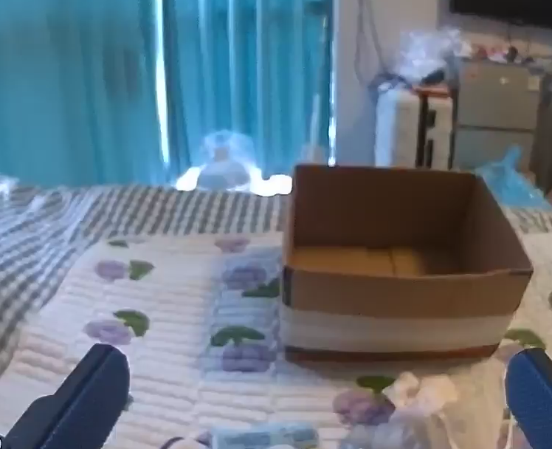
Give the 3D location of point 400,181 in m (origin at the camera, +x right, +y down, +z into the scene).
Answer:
(0.139, -0.049, 0.497)

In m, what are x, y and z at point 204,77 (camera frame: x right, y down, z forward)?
(-0.375, -0.751, 2.252)

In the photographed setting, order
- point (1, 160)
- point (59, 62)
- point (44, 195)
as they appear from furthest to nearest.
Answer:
point (59, 62)
point (1, 160)
point (44, 195)

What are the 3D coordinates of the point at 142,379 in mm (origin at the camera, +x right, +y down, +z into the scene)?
(-119, 135, 372)

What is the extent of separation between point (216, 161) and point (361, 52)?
3.066ft

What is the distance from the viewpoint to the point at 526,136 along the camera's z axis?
1.800 meters

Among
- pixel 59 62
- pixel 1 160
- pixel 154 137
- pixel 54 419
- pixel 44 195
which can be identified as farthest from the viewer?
pixel 154 137

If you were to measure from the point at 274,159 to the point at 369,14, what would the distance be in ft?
2.965

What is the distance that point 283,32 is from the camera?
2152 millimetres

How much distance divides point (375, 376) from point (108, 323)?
26.4cm

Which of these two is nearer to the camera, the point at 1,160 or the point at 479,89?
the point at 1,160

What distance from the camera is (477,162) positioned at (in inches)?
73.27

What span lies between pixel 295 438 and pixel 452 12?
84.22 inches

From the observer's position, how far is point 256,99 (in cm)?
228.5

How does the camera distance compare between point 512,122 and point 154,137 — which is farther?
point 154,137

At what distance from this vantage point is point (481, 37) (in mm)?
1929

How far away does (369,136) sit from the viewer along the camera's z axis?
7.388 ft

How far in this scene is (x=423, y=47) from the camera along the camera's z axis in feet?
5.963

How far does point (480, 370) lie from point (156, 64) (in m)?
2.175

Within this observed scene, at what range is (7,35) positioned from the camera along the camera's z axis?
1.071 m

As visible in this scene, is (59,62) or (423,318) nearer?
(423,318)

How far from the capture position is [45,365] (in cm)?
36.1

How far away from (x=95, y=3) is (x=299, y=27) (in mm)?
1037
